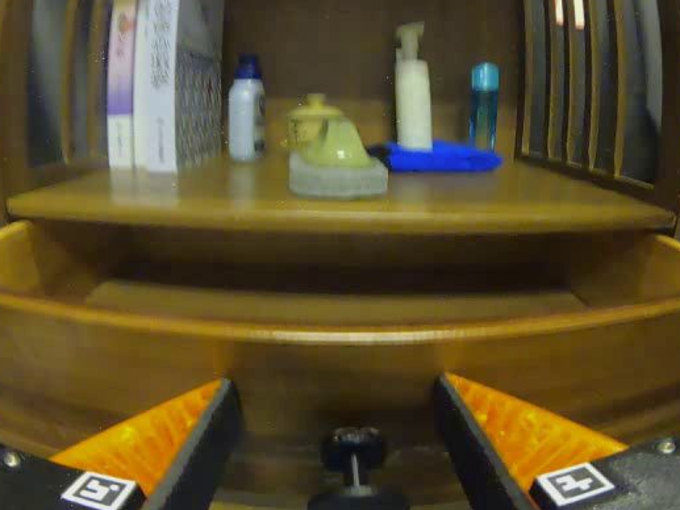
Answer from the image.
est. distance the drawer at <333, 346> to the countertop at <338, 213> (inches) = 5.6
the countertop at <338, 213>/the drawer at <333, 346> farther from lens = countertop
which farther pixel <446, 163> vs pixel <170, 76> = pixel <446, 163>
